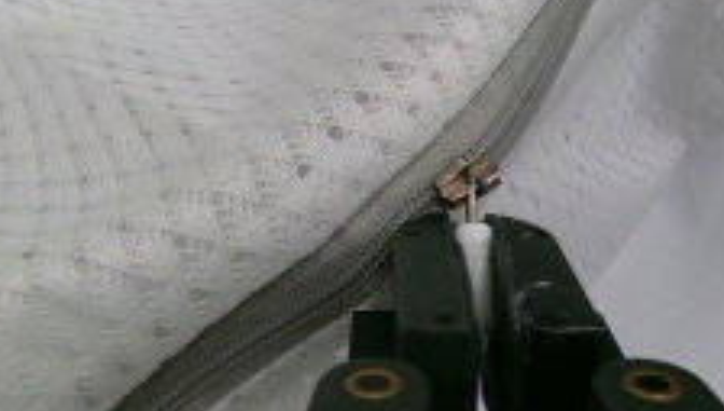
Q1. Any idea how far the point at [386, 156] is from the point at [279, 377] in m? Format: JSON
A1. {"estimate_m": 0.045}

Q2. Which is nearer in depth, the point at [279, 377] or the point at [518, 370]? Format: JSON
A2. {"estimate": "point at [518, 370]"}

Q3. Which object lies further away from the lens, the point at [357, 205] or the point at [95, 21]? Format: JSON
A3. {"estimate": "point at [95, 21]"}

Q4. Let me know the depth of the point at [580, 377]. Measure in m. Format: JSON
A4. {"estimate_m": 0.076}

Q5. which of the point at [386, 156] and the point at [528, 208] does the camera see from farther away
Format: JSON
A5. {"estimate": "point at [528, 208]"}

